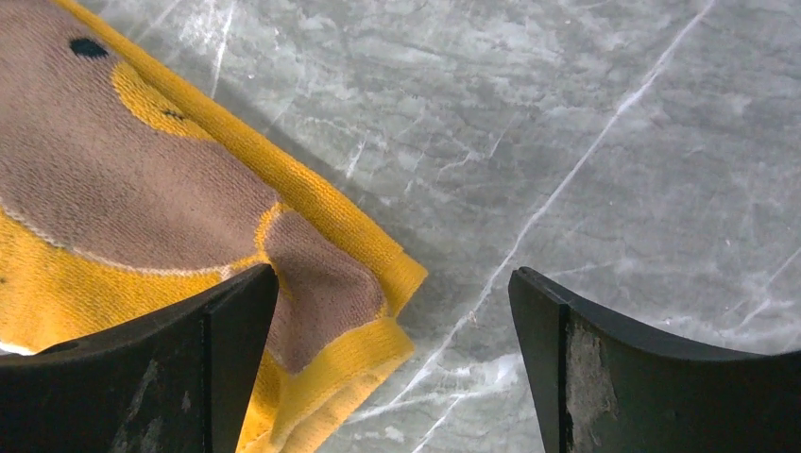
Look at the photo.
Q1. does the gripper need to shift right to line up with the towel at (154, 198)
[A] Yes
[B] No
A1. B

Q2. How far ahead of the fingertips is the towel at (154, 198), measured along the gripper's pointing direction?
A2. 0.022 m.

